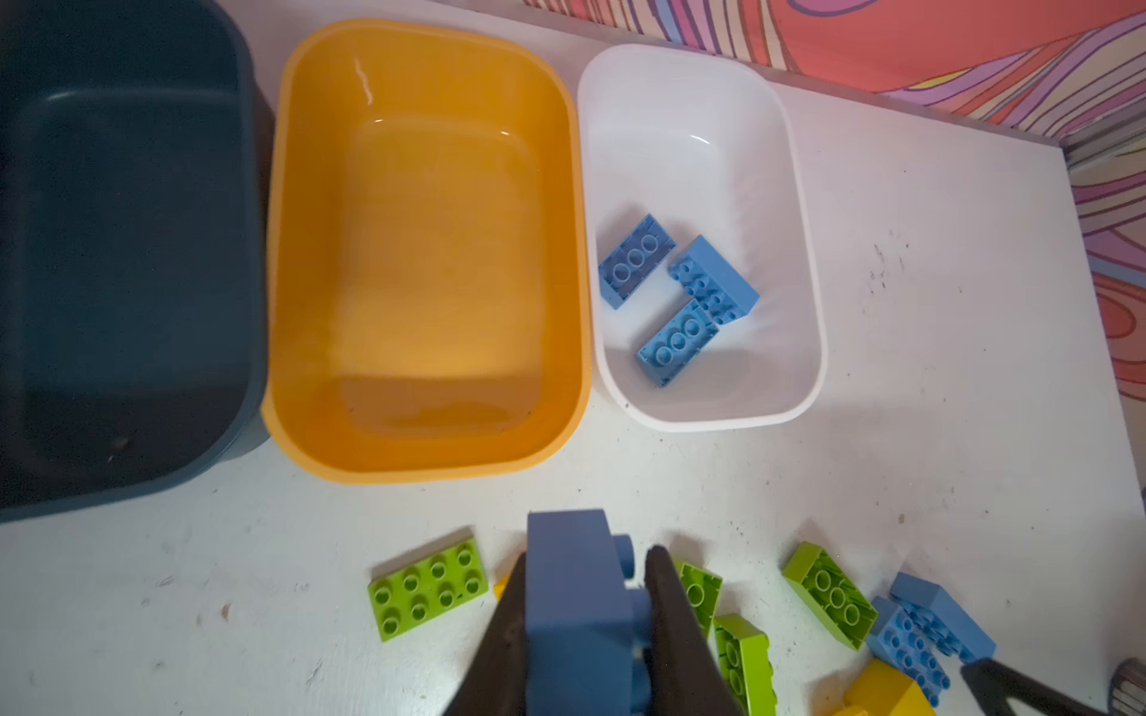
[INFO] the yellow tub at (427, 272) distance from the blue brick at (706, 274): 0.198 meters
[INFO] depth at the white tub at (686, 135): 0.340 meters
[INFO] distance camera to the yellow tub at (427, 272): 0.277 meters
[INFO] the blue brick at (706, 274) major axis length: 0.061 meters
